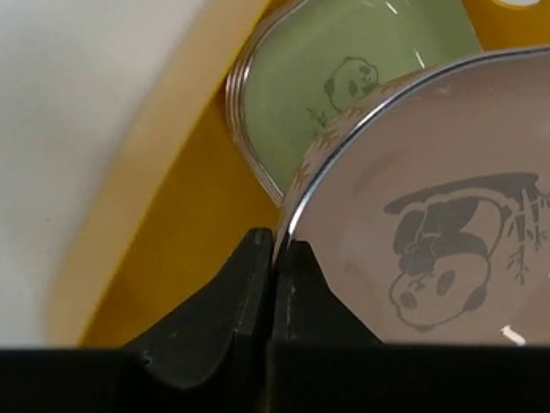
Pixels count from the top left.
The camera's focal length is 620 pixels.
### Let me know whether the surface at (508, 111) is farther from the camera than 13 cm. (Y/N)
Y.

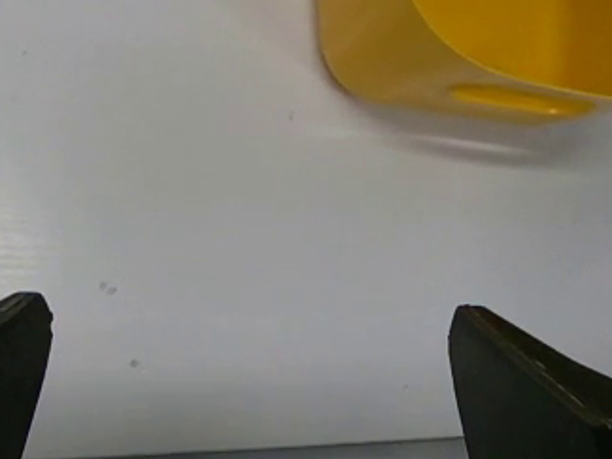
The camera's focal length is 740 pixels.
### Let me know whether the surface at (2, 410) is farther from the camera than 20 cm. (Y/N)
N.

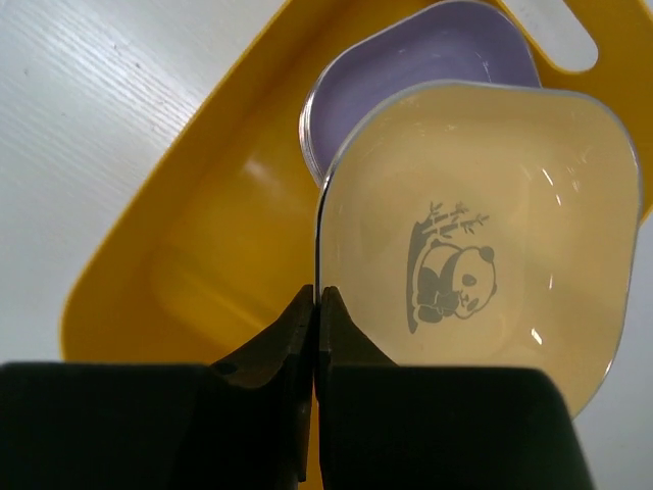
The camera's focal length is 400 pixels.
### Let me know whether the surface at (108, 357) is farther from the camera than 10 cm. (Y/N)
Y.

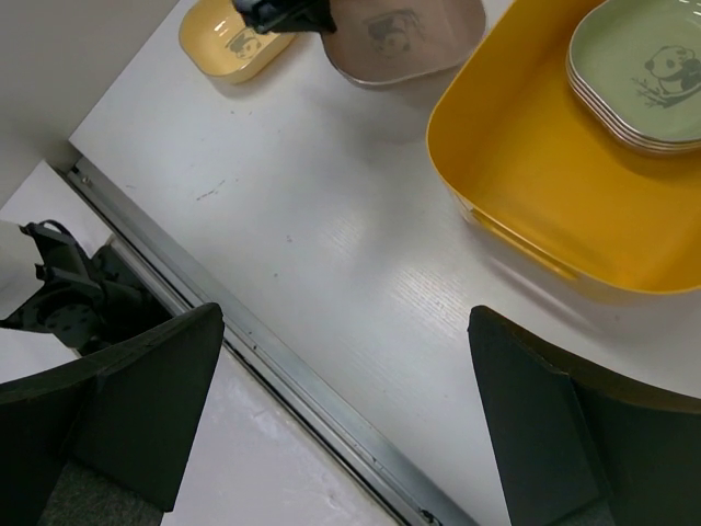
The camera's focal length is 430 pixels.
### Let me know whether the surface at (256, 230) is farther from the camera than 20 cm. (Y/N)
Y.

